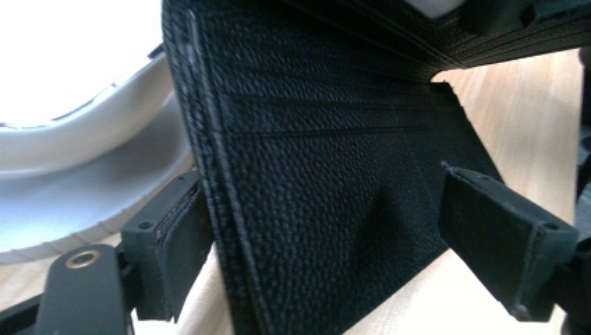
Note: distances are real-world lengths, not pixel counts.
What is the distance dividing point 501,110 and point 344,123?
0.20 m

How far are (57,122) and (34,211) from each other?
0.210 ft

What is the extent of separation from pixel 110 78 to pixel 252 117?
5.5 centimetres

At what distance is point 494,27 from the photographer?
101 mm

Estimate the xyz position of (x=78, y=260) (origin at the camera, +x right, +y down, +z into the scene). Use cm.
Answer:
(-4.3, 1.8, 5.9)

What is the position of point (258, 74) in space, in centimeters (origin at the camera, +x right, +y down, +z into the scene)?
(-1.0, -2.5, 8.1)

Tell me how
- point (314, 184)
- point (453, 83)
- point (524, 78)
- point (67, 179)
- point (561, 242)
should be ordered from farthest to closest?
point (524, 78)
point (453, 83)
point (67, 179)
point (314, 184)
point (561, 242)

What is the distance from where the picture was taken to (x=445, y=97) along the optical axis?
0.20 meters

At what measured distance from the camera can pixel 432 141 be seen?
0.16m

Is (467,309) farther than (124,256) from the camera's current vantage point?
Yes

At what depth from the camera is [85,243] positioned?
0.438ft

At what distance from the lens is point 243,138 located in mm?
71

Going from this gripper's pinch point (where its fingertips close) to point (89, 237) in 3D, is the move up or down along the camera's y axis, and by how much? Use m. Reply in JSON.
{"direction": "down", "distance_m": 0.023}

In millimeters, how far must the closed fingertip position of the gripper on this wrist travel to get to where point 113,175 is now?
98

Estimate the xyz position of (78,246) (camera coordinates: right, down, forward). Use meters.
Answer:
(-0.095, 0.034, 0.132)

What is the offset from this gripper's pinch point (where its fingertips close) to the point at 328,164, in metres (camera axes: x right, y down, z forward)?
(0.000, -0.009, -0.026)

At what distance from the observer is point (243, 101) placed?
7.5cm

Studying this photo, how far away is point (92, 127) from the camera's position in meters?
0.10

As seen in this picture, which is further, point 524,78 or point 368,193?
point 524,78

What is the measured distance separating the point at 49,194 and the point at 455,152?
205 millimetres

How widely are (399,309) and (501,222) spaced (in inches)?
3.79

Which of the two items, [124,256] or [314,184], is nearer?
[124,256]

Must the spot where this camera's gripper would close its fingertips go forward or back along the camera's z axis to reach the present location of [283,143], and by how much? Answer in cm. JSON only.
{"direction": "back", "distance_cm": 3.4}

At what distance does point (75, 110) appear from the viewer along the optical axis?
0.09 meters

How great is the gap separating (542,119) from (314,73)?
24.5cm

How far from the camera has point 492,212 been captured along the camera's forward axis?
0.07 metres

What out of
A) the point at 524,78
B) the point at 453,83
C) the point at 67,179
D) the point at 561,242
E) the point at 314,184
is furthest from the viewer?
the point at 524,78
